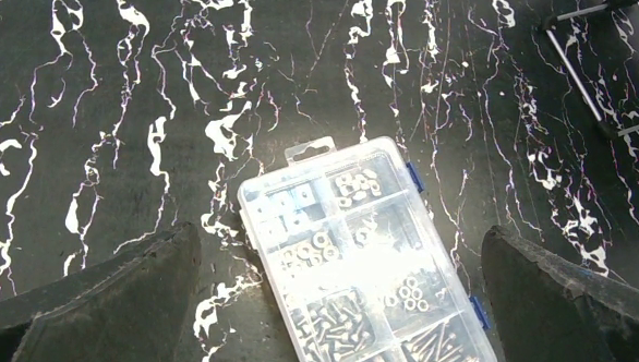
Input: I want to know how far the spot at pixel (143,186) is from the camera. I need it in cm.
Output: 38.2cm
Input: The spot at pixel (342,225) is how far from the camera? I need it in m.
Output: 0.360m
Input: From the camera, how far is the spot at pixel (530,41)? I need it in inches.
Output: 20.0in
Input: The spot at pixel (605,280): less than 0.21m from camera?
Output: yes
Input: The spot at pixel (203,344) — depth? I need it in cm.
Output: 35.2cm
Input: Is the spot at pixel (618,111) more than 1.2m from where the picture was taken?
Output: no
